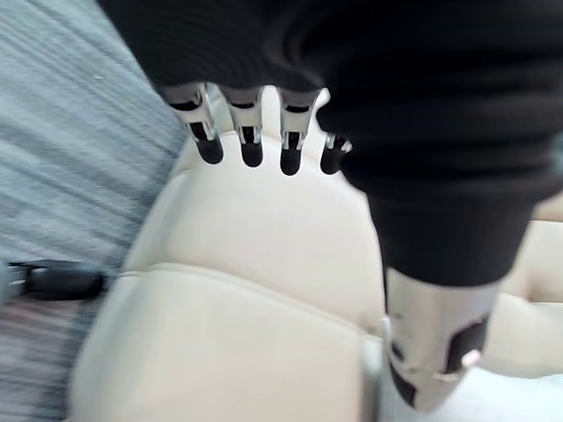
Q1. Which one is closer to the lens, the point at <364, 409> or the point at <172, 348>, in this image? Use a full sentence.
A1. Between the point at <364, 409> and the point at <172, 348>, the one that comes first in depth is the point at <172, 348>.

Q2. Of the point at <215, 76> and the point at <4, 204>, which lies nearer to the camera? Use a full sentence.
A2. The point at <215, 76> and the point at <4, 204> differ in depth, and the closer of them is the point at <215, 76>.

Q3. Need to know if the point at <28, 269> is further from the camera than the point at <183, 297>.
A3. Yes

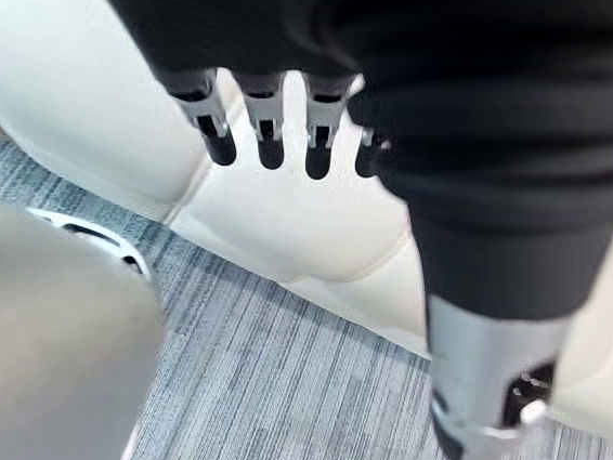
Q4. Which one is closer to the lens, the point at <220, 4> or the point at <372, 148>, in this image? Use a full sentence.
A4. Between the point at <220, 4> and the point at <372, 148>, the one that comes first in depth is the point at <220, 4>.

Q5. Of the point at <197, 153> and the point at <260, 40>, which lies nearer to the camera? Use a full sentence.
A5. The point at <197, 153> and the point at <260, 40> differ in depth, and the closer of them is the point at <260, 40>.

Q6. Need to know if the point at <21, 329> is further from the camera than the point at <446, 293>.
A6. Yes

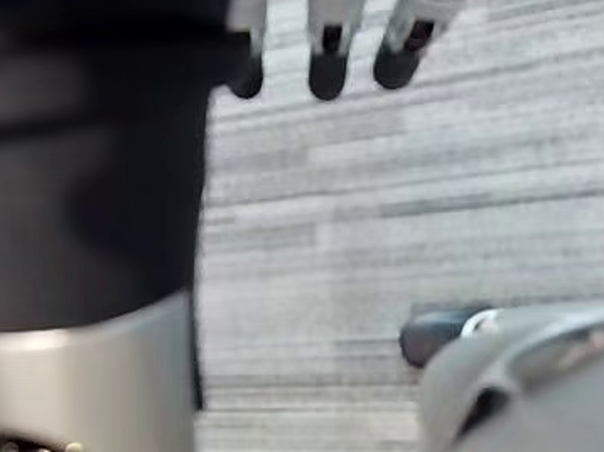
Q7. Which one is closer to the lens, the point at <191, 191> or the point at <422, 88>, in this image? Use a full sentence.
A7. Between the point at <191, 191> and the point at <422, 88>, the one that comes first in depth is the point at <191, 191>.

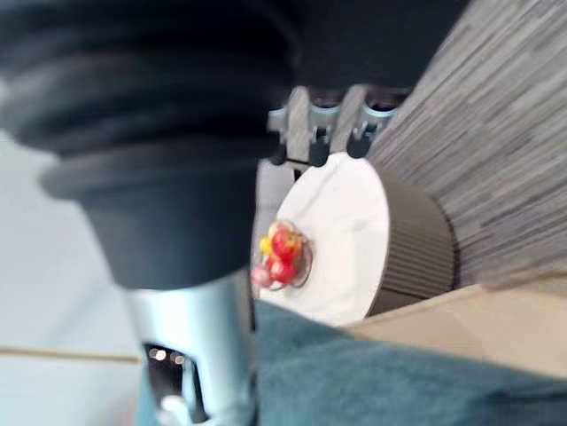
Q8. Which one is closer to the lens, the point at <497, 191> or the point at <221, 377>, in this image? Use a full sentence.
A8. Between the point at <497, 191> and the point at <221, 377>, the one that comes first in depth is the point at <221, 377>.

